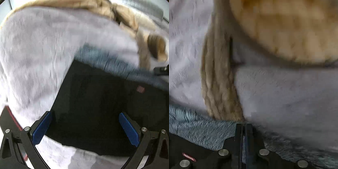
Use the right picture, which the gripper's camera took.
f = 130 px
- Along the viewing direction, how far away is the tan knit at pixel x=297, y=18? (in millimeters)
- I'd estimate 89 millimeters.
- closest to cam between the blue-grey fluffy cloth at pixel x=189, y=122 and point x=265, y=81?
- Pretty sure it's point x=265, y=81.
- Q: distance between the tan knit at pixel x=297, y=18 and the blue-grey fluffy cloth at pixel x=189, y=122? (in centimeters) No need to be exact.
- Just about 15 centimeters.
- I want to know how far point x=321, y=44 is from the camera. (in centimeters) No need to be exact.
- It's roughly 8 centimeters from the lens.
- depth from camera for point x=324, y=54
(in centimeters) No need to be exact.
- About 8 centimeters.
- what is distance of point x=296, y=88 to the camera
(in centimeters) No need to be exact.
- The depth is 9 centimeters.
